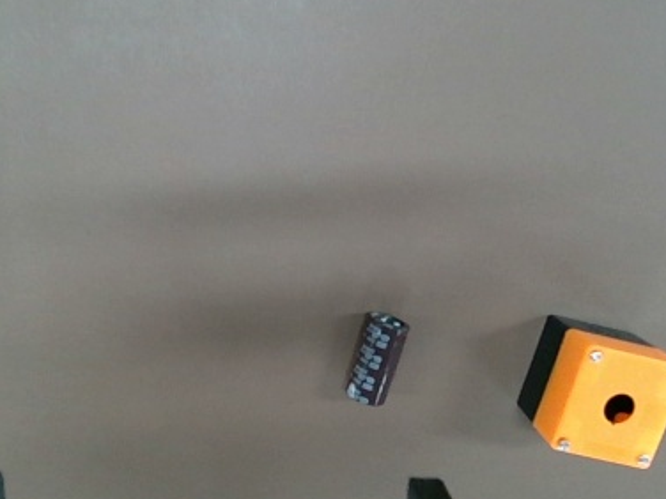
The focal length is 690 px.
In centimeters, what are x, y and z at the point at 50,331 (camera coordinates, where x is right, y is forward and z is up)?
(-20.6, 48.1, -6.0)

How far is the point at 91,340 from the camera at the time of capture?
1.596 ft

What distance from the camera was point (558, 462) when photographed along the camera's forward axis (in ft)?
1.830

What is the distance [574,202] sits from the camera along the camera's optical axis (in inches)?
19.92

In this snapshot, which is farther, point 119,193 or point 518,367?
point 518,367

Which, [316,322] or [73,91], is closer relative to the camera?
[73,91]

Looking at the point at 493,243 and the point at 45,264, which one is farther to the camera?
the point at 493,243

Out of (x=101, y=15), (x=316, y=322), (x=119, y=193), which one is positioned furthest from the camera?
(x=316, y=322)

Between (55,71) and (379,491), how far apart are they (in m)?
0.394

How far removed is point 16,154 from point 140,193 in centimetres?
8.8

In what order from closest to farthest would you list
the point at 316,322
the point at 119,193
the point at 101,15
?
the point at 101,15 < the point at 119,193 < the point at 316,322

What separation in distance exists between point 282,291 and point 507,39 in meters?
0.230

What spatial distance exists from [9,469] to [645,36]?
0.556 meters

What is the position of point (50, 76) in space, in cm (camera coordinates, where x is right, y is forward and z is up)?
(-18.9, 43.9, 11.6)

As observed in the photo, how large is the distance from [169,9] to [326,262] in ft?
0.667

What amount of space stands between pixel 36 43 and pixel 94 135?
70mm

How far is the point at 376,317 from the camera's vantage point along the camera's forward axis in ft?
1.628

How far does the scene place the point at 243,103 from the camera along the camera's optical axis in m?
0.460

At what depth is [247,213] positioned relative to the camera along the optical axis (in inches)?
18.82

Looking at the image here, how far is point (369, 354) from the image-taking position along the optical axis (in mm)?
491

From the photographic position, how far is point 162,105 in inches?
17.82

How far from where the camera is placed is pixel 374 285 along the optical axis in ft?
1.650

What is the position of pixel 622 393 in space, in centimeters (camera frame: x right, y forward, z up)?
(19.0, 47.7, -9.6)
